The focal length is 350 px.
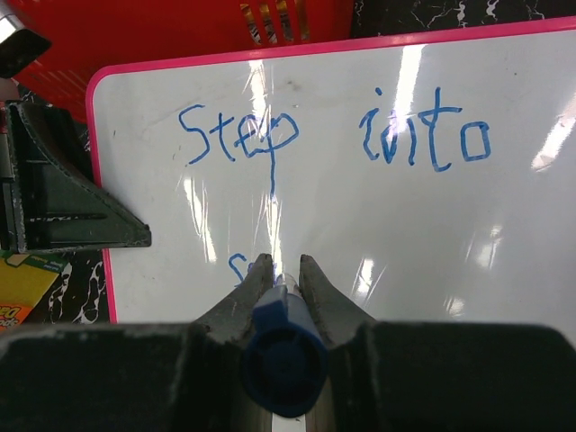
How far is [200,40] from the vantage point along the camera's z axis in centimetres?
32.6

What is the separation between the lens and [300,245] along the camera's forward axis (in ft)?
0.752

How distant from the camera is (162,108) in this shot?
0.241m

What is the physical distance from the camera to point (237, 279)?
0.814 ft

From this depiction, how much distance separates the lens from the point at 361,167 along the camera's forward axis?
209mm

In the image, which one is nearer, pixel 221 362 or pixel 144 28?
pixel 221 362

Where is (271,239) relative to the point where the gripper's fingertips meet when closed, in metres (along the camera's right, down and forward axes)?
(-0.012, -0.006, 0.086)

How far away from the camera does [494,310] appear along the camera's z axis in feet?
0.657

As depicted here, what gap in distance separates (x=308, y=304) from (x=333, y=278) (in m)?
0.133

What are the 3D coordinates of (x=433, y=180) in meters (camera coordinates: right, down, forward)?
(0.080, -0.022, 0.198)

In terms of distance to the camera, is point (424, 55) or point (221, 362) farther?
point (424, 55)

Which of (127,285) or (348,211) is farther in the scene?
(127,285)

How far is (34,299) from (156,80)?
0.309 meters

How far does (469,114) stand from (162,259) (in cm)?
22.5

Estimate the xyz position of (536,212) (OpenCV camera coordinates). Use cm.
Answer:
(13.1, -0.4, 18.6)

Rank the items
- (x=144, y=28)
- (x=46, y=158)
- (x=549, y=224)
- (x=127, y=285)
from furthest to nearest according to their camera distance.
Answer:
(x=144, y=28) → (x=127, y=285) → (x=46, y=158) → (x=549, y=224)

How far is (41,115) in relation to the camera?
0.771ft

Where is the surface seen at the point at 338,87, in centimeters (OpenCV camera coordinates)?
(2.7, -7.7, 20.5)

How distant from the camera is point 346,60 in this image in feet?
0.658

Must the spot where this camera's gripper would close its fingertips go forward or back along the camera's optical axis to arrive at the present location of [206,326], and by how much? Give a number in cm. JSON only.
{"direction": "back", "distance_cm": 7.3}

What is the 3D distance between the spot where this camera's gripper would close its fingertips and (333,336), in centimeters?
8.0

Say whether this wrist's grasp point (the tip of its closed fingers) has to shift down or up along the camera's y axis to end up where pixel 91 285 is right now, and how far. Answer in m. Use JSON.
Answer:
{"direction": "down", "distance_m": 0.054}

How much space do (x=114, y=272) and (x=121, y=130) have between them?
0.112 meters

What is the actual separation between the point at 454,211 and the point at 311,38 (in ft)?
0.655

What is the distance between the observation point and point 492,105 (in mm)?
183

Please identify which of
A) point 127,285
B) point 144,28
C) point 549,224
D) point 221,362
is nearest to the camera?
point 221,362

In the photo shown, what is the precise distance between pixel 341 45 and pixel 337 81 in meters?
0.020
